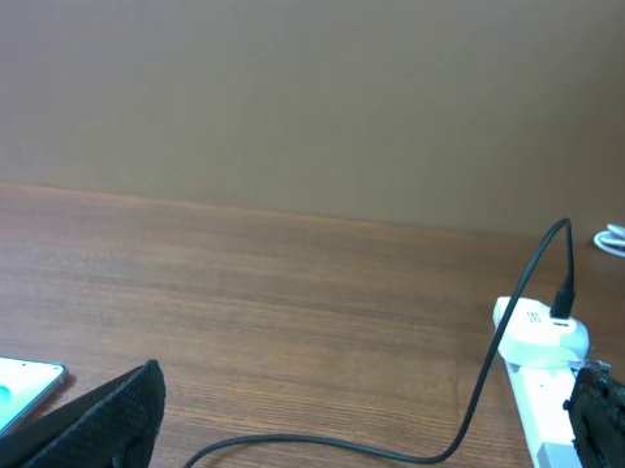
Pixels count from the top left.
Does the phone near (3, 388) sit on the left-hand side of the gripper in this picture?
Yes.
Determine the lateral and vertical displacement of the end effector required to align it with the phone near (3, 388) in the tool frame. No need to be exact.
The gripper should go 10 inches to the left and 6 inches down.
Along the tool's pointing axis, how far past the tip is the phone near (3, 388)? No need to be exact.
6 inches ahead.
